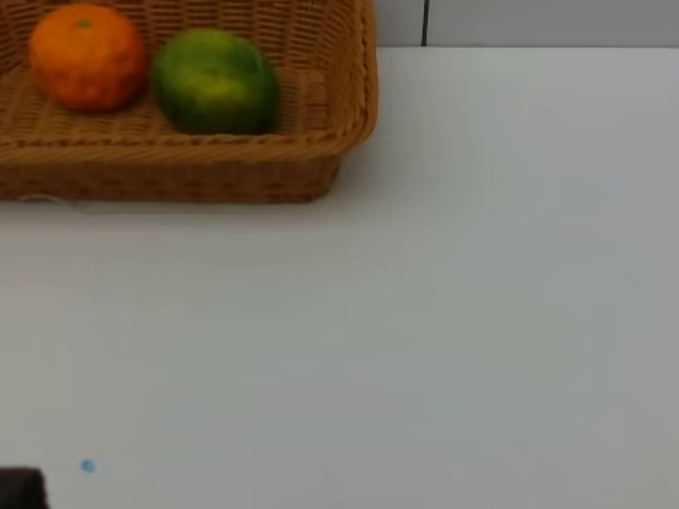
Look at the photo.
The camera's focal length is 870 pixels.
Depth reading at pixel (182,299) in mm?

495 millimetres

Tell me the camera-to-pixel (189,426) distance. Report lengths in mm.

436 millimetres

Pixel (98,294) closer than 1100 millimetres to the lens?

Yes

